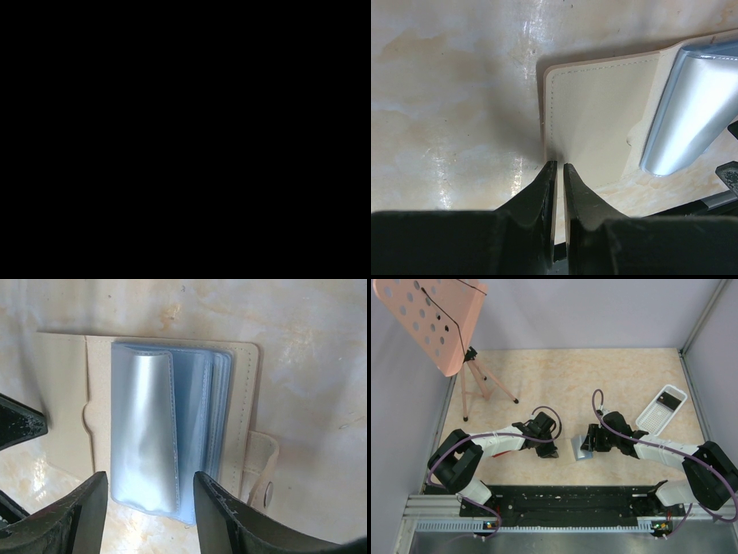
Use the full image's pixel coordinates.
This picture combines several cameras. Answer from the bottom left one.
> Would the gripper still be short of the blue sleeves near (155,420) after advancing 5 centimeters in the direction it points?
no
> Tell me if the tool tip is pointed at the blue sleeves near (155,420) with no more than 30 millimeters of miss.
yes
